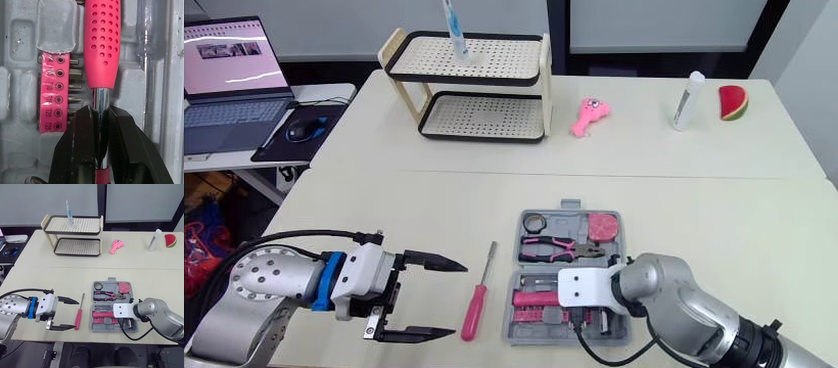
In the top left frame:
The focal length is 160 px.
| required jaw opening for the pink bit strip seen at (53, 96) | 16 mm |
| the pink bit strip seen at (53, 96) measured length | 45 mm |
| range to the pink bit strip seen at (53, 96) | 93 mm |
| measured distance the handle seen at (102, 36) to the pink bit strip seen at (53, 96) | 44 mm |
